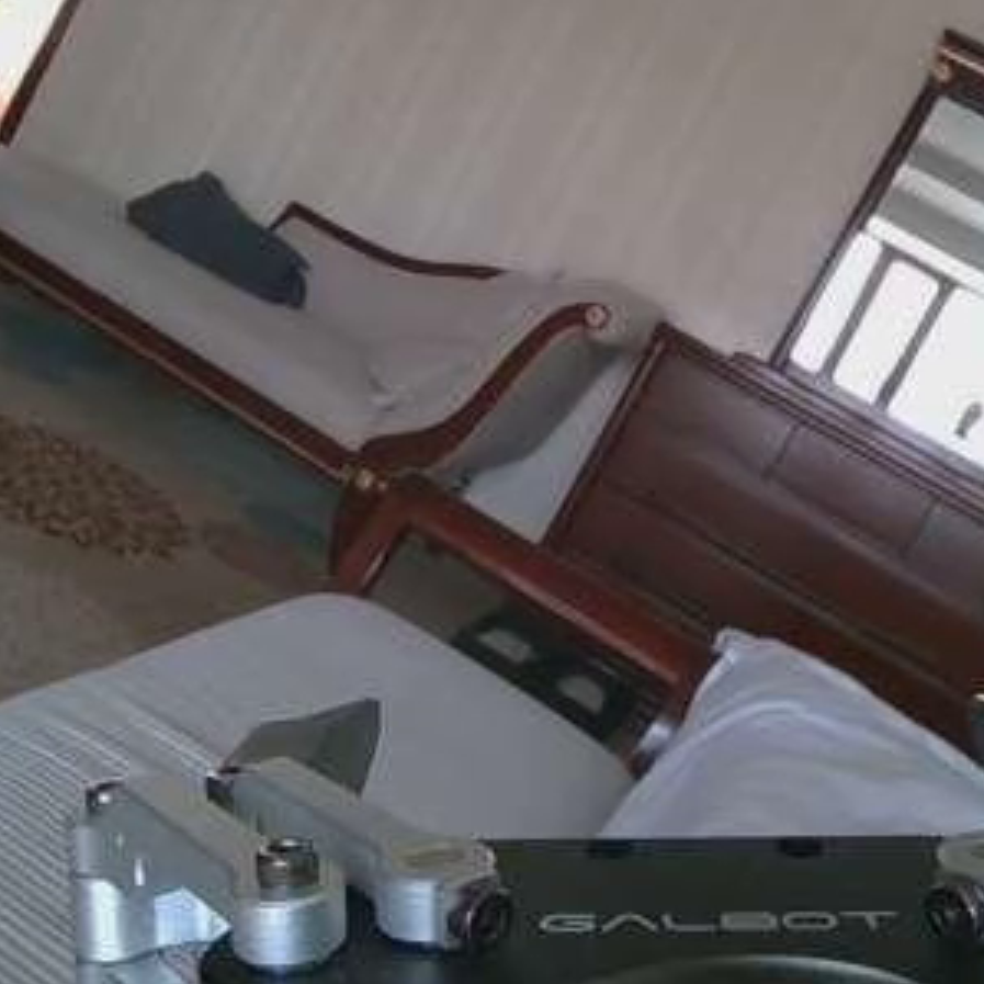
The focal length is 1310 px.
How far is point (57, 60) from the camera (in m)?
3.814
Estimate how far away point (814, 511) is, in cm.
297.0
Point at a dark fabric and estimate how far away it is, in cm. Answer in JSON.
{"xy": [189, 215], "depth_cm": 337.5}
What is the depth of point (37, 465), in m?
2.607
